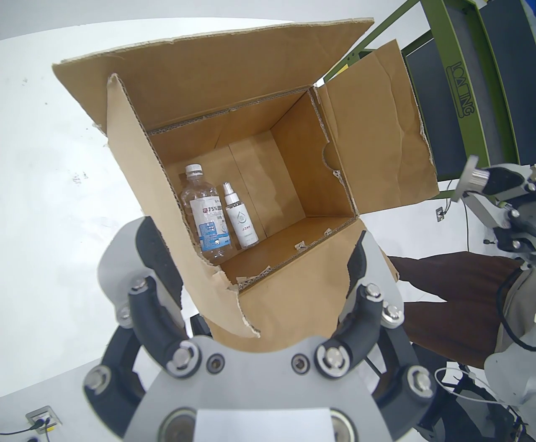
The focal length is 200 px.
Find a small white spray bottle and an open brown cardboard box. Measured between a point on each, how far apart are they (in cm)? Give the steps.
Small white spray bottle: pixel (239, 222), depth: about 40.6 cm
Open brown cardboard box: pixel (305, 168), depth: about 42.2 cm
Difference in the image plane: about 17.9 cm
Depth difference = 42.2 - 40.6 = 1.6 cm
Total distance = sqrt(difference in the image plane^2 + depth difference^2) = sqrt(17.9^2 + 1.6^2) = 18.0 cm
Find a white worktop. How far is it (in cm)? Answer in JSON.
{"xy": [50, 188], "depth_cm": 31.6}
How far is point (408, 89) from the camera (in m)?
0.253
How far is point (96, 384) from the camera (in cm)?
6.0
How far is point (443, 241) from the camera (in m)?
1.788
